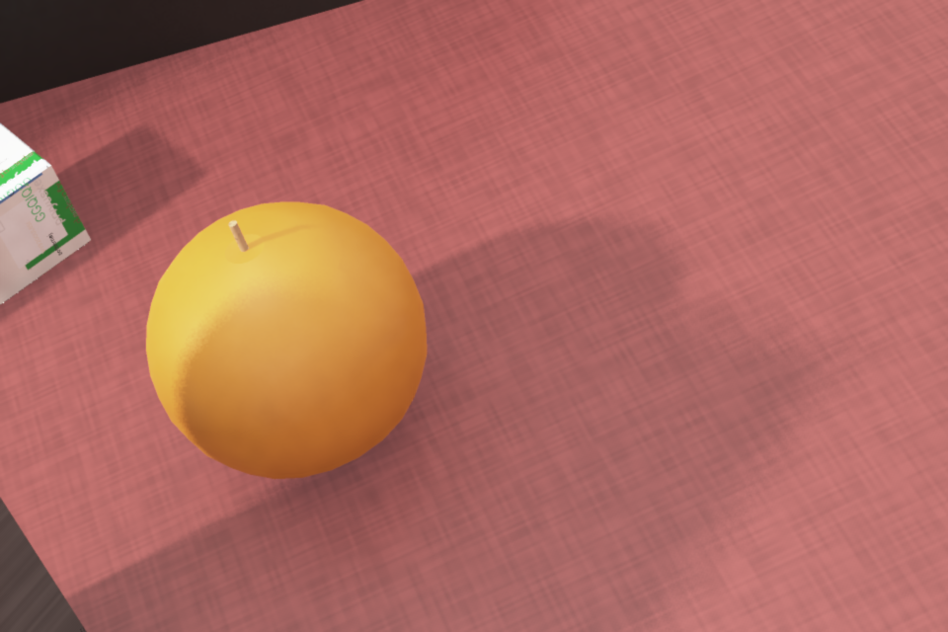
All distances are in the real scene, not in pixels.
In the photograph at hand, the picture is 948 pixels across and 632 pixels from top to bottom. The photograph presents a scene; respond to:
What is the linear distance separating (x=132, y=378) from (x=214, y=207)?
0.080 meters

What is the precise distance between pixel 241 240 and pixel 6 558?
0.385 ft

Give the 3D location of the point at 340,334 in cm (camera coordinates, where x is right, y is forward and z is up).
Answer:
(-3.8, 64.6, -0.5)

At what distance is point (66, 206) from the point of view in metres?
0.791

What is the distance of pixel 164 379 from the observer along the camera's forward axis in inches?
26.06

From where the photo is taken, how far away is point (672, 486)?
2.147 feet

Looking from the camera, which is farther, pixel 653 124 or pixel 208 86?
pixel 208 86

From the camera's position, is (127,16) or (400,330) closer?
(400,330)

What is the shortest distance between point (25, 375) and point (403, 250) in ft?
0.438

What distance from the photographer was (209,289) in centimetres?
65.2

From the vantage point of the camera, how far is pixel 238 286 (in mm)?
649

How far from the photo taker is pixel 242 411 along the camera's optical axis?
25.53 inches

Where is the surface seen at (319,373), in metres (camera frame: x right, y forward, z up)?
(-0.044, 0.645, -0.016)

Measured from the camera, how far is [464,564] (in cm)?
65.5

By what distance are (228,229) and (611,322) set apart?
12.4 cm

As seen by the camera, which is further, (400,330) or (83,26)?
(83,26)

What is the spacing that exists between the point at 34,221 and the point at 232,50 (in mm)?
118

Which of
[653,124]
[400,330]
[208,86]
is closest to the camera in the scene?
[400,330]

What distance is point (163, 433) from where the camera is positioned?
726 mm

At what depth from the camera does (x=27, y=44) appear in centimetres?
86.1

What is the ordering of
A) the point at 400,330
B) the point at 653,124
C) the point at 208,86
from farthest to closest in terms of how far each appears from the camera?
the point at 208,86
the point at 653,124
the point at 400,330

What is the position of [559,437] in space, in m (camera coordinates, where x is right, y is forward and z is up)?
(0.025, 0.679, -0.036)

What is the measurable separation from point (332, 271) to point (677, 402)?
4.36 inches
